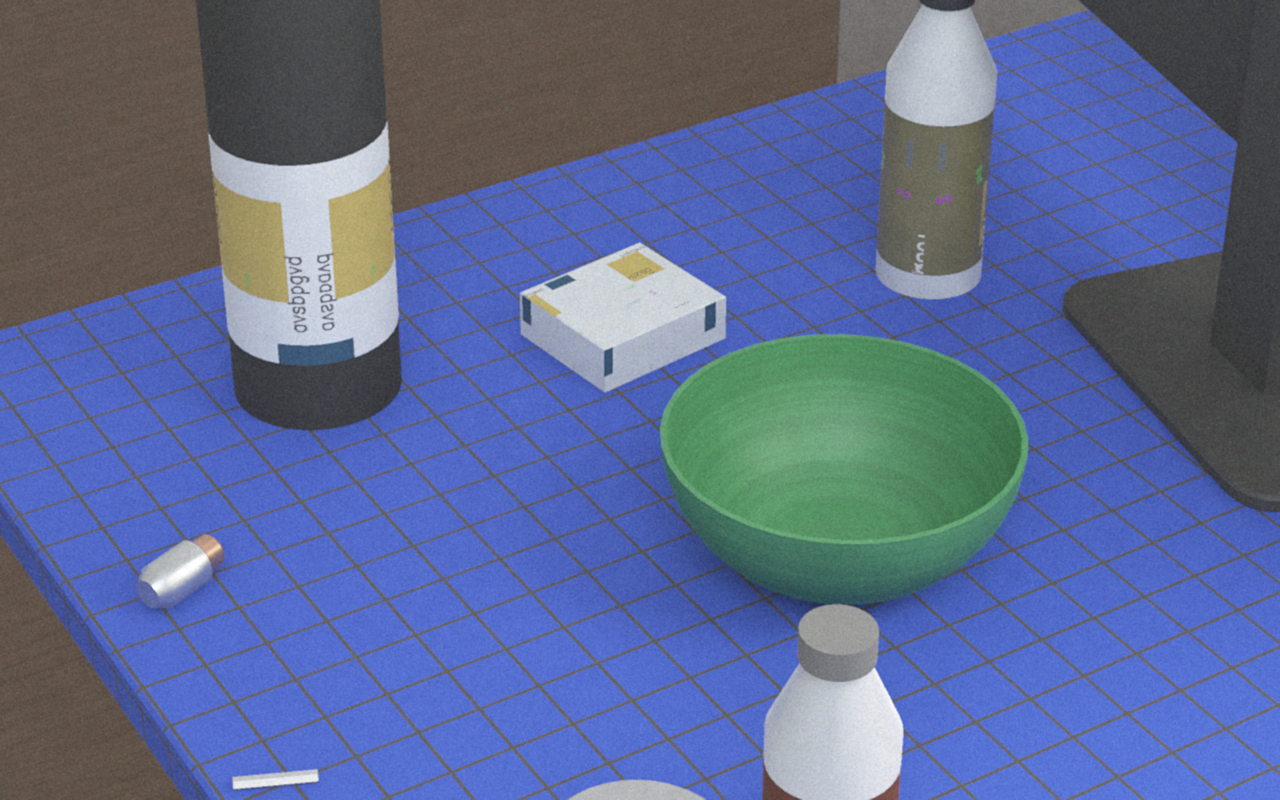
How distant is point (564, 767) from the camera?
1.211 meters

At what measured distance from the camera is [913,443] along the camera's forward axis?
1.370m

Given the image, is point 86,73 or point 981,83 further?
point 86,73

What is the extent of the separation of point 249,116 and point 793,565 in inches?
13.40

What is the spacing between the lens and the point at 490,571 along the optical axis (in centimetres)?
132.6

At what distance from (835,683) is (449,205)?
645mm

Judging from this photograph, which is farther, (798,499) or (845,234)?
(845,234)

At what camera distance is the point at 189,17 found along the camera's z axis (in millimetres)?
3821

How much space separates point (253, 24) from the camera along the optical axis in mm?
1297

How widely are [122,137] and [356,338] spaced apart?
2.217 metres

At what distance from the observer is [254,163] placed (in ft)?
4.398

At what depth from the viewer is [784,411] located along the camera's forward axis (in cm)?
137.7

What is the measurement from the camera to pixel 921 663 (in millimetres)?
1269

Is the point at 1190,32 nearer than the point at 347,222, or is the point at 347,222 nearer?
the point at 347,222

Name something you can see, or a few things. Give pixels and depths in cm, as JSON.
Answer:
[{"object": "bowl", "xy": [842, 464], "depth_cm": 137.7}, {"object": "bottle", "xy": [833, 716], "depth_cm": 103.9}]

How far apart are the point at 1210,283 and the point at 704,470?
0.348m

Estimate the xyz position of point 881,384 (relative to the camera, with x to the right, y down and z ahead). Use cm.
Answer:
(12.0, -0.8, 137.5)

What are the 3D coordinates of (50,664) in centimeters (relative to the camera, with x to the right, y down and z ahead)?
(-56.6, 25.4, 266.8)
